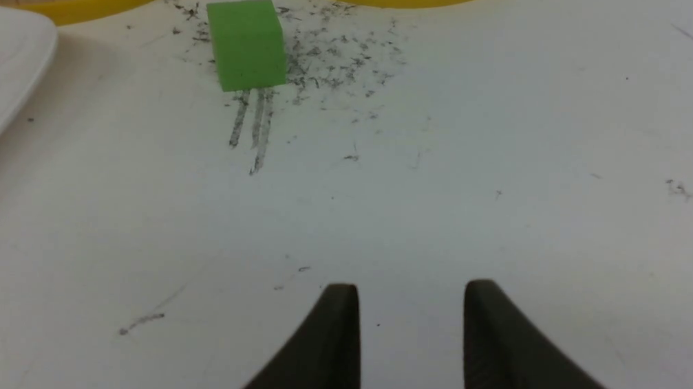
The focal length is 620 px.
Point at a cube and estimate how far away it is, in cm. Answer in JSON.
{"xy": [243, 20], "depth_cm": 32.6}
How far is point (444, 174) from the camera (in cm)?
30.5
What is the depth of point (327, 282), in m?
0.25
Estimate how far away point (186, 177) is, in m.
0.29
